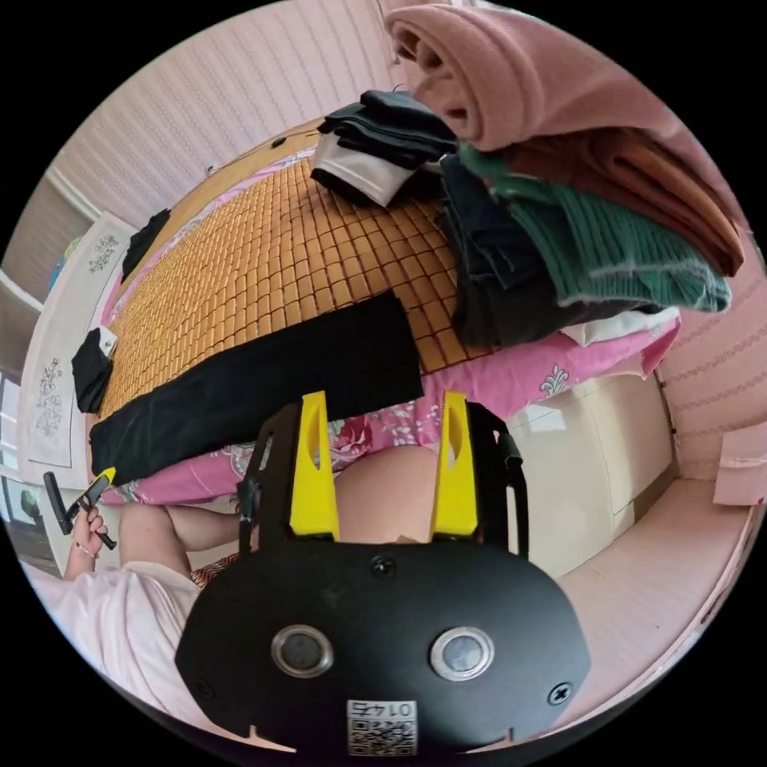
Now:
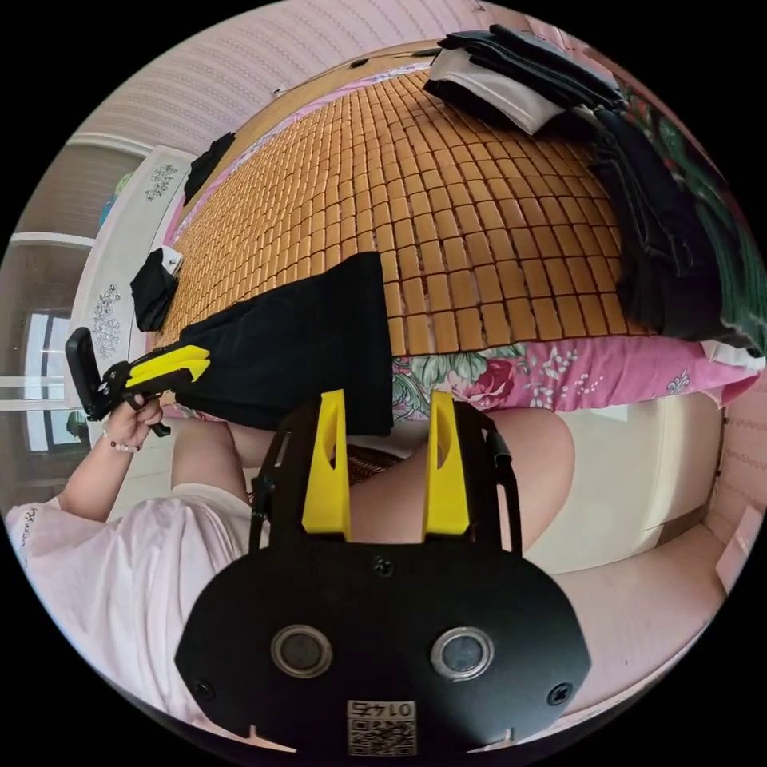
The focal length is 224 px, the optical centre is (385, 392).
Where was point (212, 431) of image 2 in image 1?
[152, 514]
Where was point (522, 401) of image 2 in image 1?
[387, 442]
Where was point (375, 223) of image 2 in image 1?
[259, 314]
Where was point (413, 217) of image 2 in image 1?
[285, 306]
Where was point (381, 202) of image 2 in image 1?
[264, 295]
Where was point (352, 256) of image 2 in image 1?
[241, 345]
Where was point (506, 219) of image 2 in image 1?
[354, 293]
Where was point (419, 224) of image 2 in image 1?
[289, 312]
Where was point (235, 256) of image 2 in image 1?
[159, 344]
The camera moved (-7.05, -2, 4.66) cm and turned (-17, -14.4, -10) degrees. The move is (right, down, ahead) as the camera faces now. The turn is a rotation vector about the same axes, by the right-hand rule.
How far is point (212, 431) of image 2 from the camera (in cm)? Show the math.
Match in image 1: (152, 514)
Lens distortion: too large to triangulate
Depth by eye ≈ 46.8 cm
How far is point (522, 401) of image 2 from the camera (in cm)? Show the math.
Match in image 1: (387, 442)
Lens distortion: too large to triangulate
Depth by eye ≈ 18.7 cm
